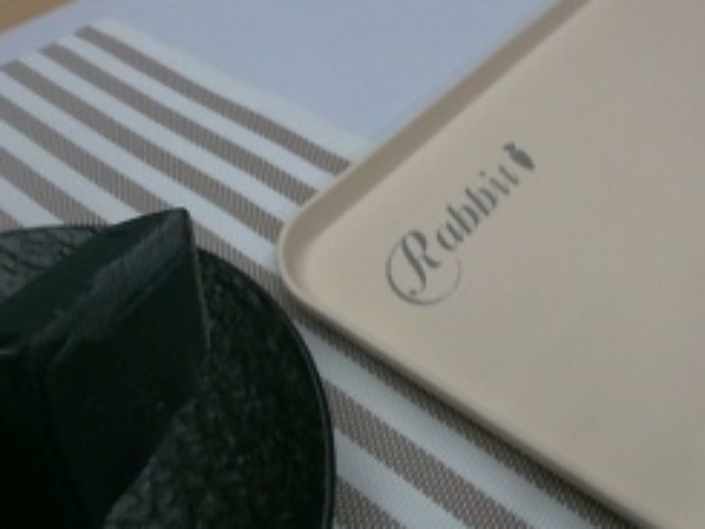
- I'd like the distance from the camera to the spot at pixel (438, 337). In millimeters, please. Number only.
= 223
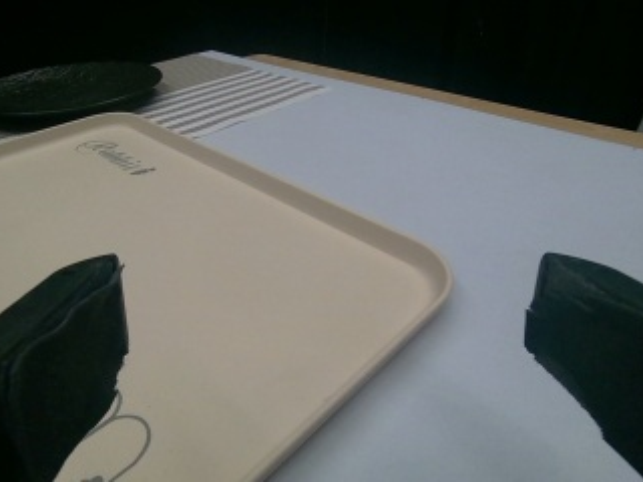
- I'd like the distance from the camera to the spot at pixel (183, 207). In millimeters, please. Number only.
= 291
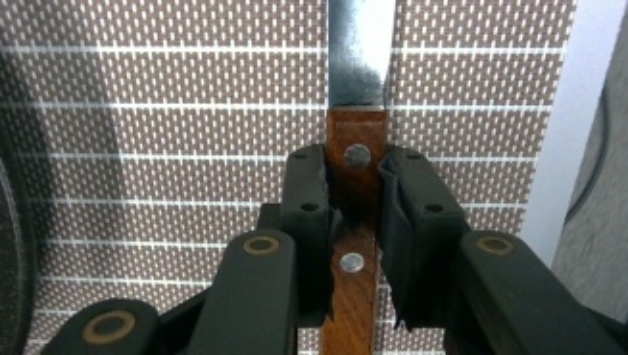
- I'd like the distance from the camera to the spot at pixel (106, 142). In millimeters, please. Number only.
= 104
